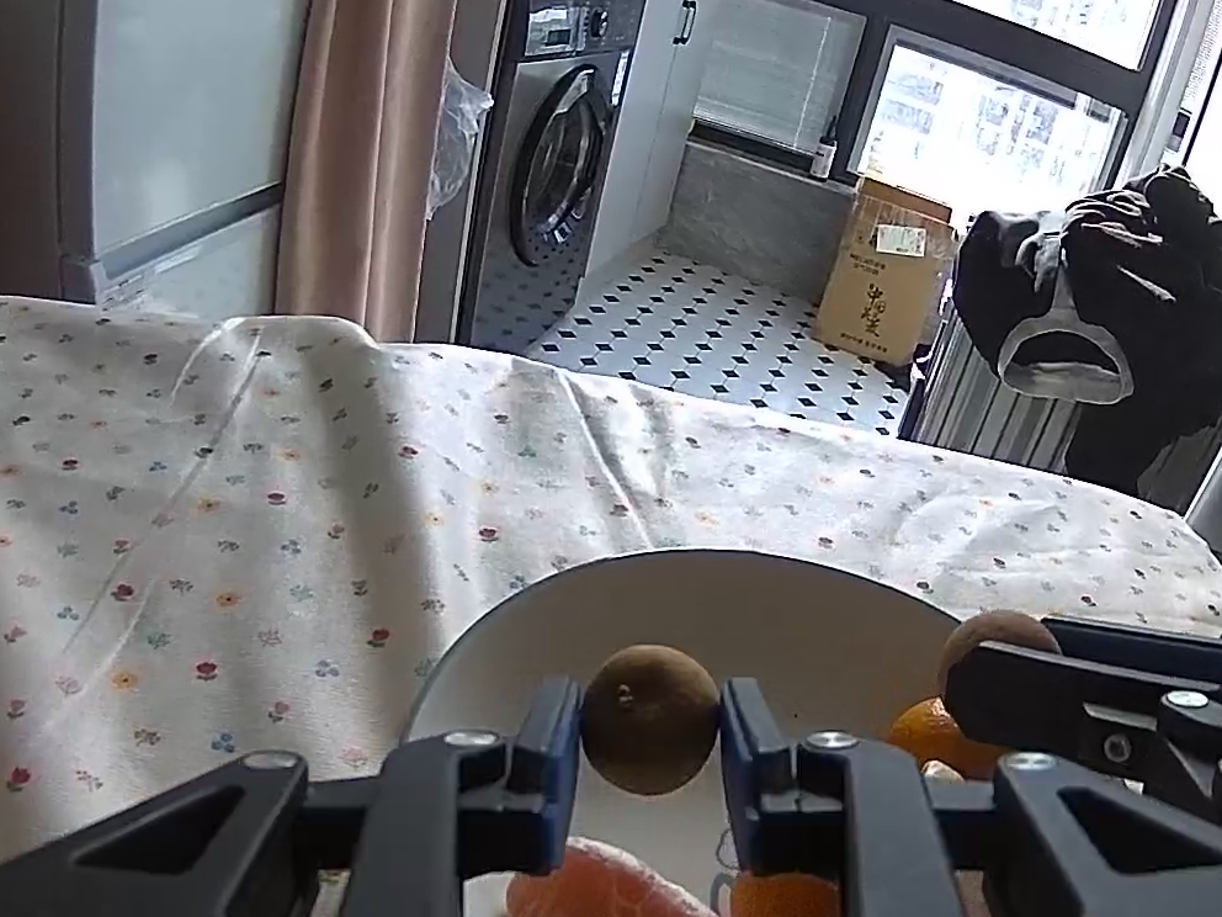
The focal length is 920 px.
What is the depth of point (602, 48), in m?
1.765
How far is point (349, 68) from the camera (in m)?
1.001
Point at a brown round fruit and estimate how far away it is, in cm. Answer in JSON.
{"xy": [653, 703], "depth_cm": 13.1}
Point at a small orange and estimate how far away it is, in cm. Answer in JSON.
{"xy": [784, 908], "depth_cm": 19.1}
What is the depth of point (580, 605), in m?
0.263
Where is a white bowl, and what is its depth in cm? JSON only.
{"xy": [838, 647], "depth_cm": 28.6}
